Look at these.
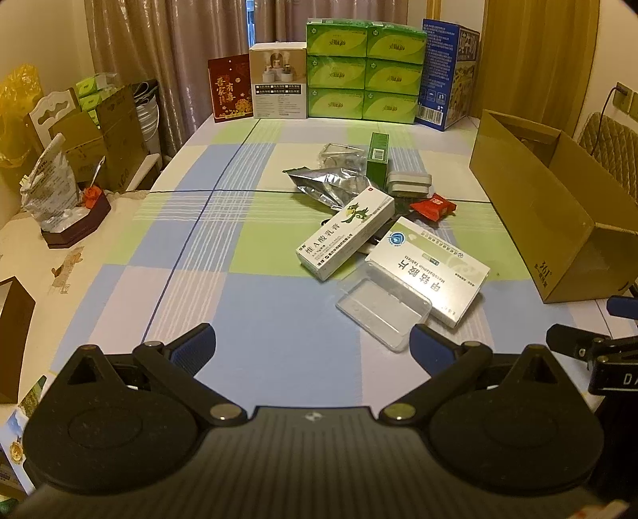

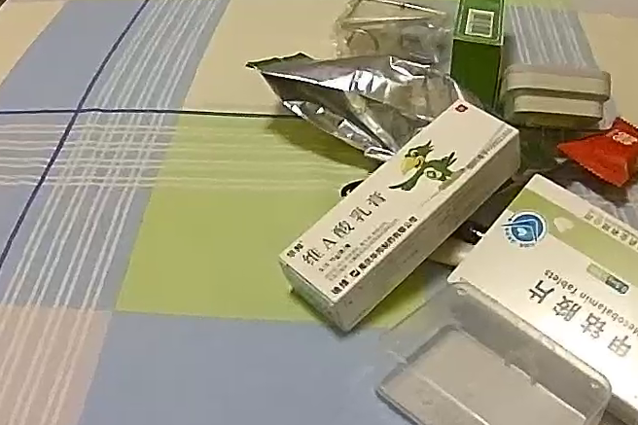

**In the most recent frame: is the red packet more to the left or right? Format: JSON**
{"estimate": "right"}

